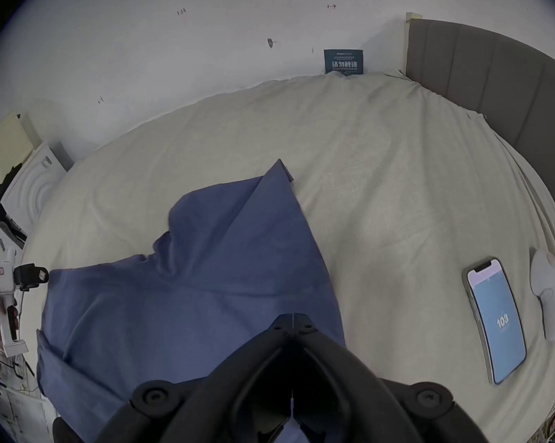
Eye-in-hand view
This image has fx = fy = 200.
| estimated depth of the spot at 224,98 | 63.3 centimeters |
| the spot at 365,82 z distance from camera | 53.9 centimeters |
| distance from camera to the spot at 375,196 | 23.5 centimeters |
| depth diff the spot at 381,209 - the spot at 240,294 | 3.8 centimeters |
| the spot at 432,211 distance to camera | 20.5 centimeters |
| the spot at 385,264 depth (from camera) | 18.5 centimeters |
